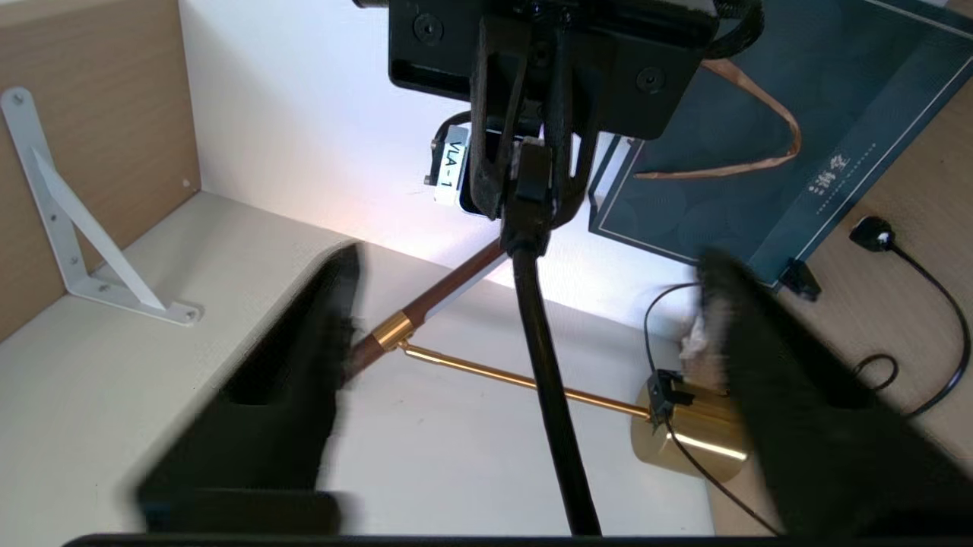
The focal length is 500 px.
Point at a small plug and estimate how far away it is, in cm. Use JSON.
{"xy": [874, 232], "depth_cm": 47.2}
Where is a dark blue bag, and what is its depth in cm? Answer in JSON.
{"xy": [760, 114], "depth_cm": 49.9}
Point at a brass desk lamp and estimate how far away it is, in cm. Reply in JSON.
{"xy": [692, 433], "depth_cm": 57.0}
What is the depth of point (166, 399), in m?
0.547
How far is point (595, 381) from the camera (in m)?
0.731
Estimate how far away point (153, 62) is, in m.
0.610
